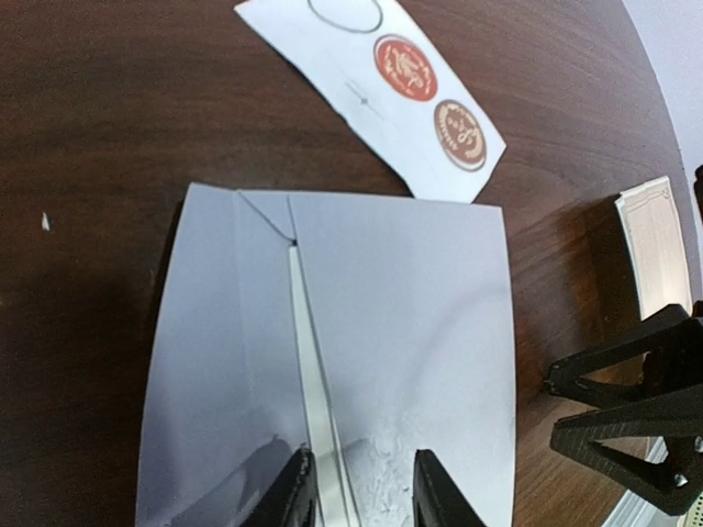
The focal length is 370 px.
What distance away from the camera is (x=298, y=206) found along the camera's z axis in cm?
10.5

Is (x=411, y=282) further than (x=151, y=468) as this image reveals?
Yes

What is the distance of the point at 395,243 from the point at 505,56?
0.466ft

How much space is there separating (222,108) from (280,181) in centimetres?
2.9

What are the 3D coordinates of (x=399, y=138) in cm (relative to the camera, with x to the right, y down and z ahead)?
(1.4, -4.9, 12.7)

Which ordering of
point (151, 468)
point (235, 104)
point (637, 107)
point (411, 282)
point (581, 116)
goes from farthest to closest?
point (637, 107) > point (581, 116) > point (411, 282) > point (235, 104) > point (151, 468)

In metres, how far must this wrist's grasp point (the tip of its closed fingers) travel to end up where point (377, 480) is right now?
0.021

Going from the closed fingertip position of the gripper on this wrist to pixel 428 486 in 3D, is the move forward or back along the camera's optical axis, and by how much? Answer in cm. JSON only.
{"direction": "back", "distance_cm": 2.1}

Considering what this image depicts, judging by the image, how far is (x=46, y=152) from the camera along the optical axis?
7.2cm

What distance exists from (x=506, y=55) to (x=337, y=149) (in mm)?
135

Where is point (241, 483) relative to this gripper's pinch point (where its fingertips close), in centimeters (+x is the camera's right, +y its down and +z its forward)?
(-3.4, 0.5, -0.6)

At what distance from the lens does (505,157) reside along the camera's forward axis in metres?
0.160

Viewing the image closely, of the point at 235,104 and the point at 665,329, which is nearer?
the point at 235,104

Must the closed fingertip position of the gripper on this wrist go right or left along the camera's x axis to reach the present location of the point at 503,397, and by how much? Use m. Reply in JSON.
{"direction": "right", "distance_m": 0.059}

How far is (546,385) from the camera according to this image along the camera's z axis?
0.163 m

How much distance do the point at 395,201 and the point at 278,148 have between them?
0.140 ft

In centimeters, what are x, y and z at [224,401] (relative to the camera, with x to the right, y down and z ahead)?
(-3.5, 3.3, 8.8)

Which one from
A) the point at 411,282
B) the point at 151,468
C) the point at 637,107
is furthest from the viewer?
the point at 637,107

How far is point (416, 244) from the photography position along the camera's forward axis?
0.404 ft

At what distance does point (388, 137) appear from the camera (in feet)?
0.410

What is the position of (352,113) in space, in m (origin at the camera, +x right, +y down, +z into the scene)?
(-0.003, -0.055, 0.119)

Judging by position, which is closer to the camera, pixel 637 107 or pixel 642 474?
pixel 642 474

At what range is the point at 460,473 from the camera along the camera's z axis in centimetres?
12.7

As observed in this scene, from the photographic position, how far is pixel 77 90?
0.075 m

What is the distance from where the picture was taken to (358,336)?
109 millimetres

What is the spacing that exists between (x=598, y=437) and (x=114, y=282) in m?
0.170

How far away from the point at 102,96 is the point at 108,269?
5.0cm
